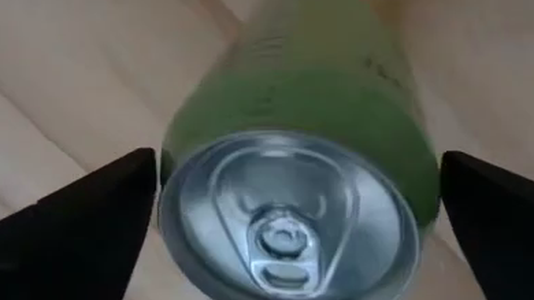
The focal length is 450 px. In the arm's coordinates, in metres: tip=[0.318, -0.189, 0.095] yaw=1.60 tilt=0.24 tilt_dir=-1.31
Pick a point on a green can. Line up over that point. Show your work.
Green can: pixel (295, 195)
Where the gripper would land: (303, 173)
Gap right in the picture ≈ 0.000 m
Gap up in the picture ≈ 0.007 m, ignoring height (the point only appears below the landing spot because of the viewpoint)
Picture right, in the arm's axes = (cos(yaw), sin(yaw)) = (cos(1.60), sin(1.60)) = (-0.029, 1.000)
Picture up, in the arm's axes = (-sin(yaw), cos(yaw)) = (-1.000, -0.029)
Move = gap right * picture right + gap up * picture up = 0.000 * (-0.029, 1.000) + 0.007 * (-1.000, -0.029) = (-0.007, 0.000) m
Target = tip + move = (0.318, -0.189) + (-0.007, 0.000) = (0.311, -0.189) m
Length of the move = sqrt((-0.007)^2 + 0.000^2) = 0.007 m
Lined up before moving (within 0.02 m)? 0.007 < 0.02, so yes
